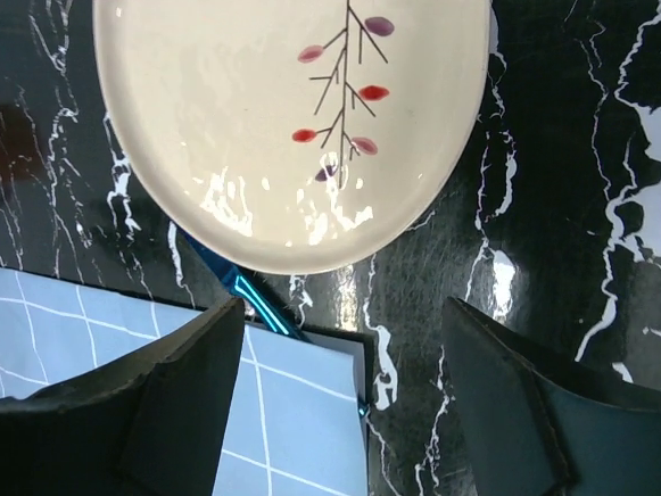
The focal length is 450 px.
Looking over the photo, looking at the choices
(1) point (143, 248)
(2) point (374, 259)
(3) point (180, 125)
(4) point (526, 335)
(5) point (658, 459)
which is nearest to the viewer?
(5) point (658, 459)

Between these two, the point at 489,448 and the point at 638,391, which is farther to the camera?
the point at 489,448

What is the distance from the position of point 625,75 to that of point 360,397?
0.648 feet

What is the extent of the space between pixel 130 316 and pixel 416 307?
217 millimetres

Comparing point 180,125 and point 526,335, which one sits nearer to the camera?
point 526,335

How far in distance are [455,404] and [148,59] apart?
0.805ft

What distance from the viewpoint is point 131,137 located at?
0.846 ft

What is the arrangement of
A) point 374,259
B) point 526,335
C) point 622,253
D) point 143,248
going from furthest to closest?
point 143,248
point 374,259
point 526,335
point 622,253

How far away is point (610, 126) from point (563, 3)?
48 millimetres

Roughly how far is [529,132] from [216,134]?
0.504 feet

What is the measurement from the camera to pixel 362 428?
0.26m

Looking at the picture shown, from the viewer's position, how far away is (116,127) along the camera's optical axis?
0.26 meters

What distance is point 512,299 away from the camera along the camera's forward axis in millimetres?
197

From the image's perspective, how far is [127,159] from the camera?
285 millimetres

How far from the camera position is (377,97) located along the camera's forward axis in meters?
0.19

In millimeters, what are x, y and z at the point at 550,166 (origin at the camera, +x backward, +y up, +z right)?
(-175, 33, 88)

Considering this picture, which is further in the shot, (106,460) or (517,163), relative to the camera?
(517,163)

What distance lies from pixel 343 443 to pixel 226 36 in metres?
0.23

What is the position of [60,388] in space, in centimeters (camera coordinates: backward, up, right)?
(-7.8, -2.4, -4.7)

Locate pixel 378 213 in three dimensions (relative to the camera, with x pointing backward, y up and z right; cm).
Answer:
(-20.6, 1.6, 2.2)

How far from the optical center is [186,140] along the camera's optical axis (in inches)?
9.75

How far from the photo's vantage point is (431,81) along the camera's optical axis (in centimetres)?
17.9

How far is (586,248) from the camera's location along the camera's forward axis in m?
0.18
